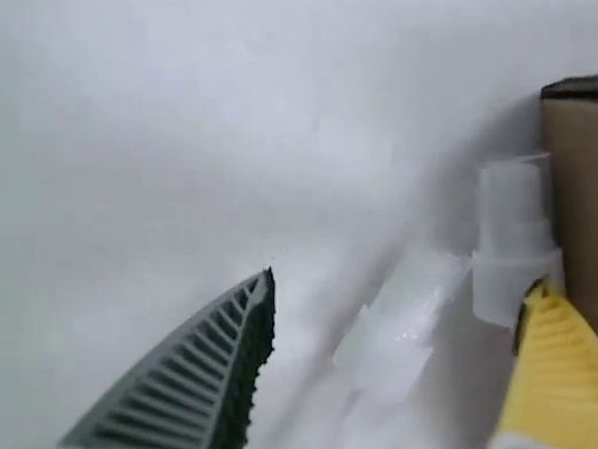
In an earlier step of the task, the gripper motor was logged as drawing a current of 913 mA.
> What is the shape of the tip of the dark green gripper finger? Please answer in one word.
Pointed
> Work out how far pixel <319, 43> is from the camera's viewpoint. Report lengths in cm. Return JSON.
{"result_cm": 13}
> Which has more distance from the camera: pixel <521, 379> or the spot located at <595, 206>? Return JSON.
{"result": "spot located at <595, 206>"}
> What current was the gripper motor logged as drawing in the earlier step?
The gripper motor was logged as drawing 913 mA.
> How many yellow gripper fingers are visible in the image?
There is one yellow gripper finger visible.
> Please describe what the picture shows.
The picture shows a dark green ribbed finger and a yellow ribbed finger above a white surface, with translucent whitish plastic pieces lying near a brown object at the right edge.
